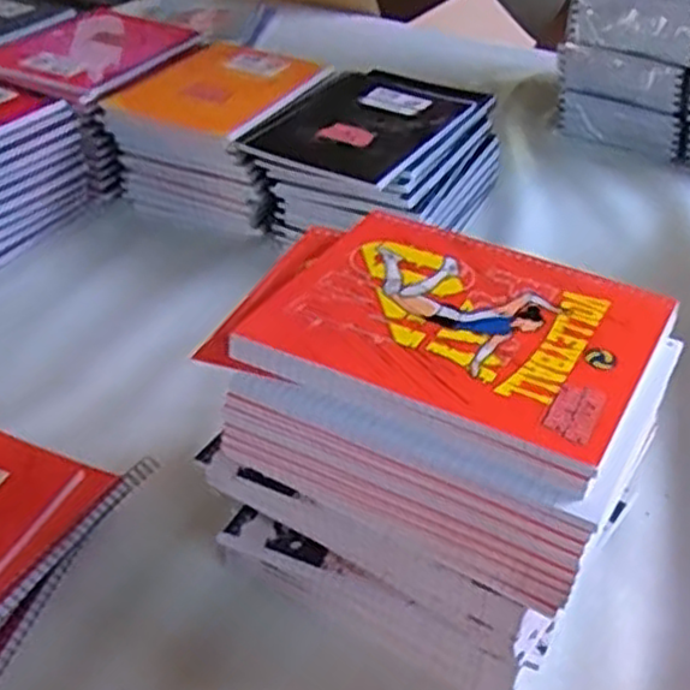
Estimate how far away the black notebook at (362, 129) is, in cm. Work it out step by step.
Edge pixels: (238, 141), (487, 97)
Real size ~ 25.0 cm
Size in pixels = sqrt((487 - 238)**2 + (141 - 97)**2) = 253 px
Focal length ~ 830 px
Depth = focal length * real size / size in pixels = 830 * 25.0 / 253 = 82.0 cm
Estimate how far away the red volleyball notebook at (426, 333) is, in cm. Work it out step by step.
Edge pixels: (289, 279), (632, 404)
Real size ~ 19.6 cm
Size in pixels = sqrt((632 - 289)**2 + (404 - 279)**2) = 365 px
Depth = focal length * real size / size in pixels = 830 * 19.6 / 365 = 44.6 cm
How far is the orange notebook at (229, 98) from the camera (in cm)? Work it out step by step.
Edge pixels: (100, 104), (329, 70)
Real size ~ 23.8 cm
Size in pixels = sqrt((329 - 100)**2 + (104 - 70)**2) = 232 px
Depth = focal length * real size / size in pixels = 830 * 23.8 / 232 = 85.1 cm
